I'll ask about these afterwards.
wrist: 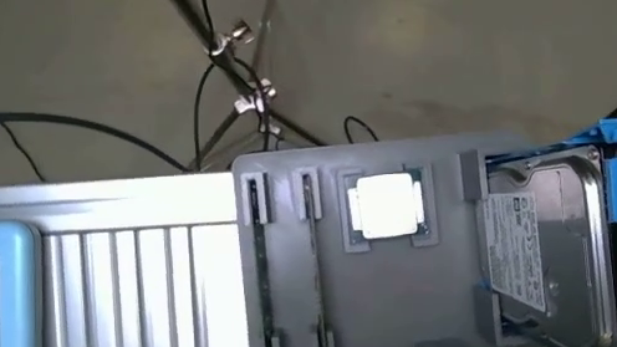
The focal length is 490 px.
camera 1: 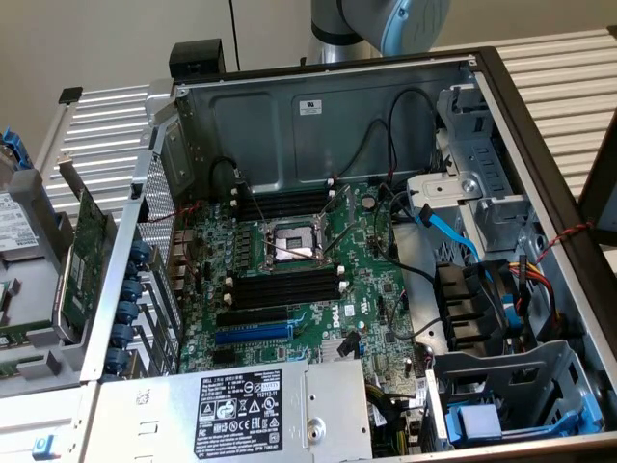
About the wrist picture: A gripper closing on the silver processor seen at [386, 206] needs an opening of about 4 cm.
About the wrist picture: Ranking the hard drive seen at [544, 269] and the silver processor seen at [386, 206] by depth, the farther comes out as the silver processor.
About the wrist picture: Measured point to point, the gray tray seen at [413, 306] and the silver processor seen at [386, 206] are 7 cm apart.
